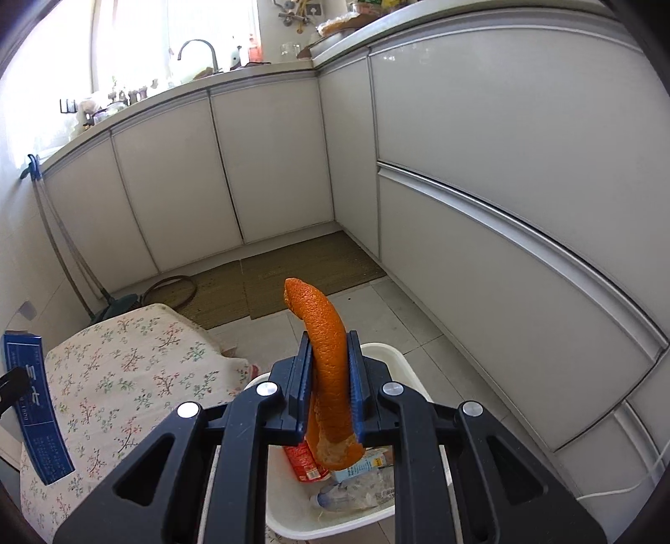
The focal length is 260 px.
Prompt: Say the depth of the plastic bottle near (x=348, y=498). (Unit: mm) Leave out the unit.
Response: 337

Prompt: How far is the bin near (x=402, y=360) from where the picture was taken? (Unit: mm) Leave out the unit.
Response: 326

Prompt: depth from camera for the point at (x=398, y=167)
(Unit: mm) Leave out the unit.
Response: 564

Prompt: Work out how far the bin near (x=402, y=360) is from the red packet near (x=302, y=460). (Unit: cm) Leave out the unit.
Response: 25

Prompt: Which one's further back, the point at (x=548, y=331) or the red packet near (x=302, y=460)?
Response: red packet near (x=302, y=460)

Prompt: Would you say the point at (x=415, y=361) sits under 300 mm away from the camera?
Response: no

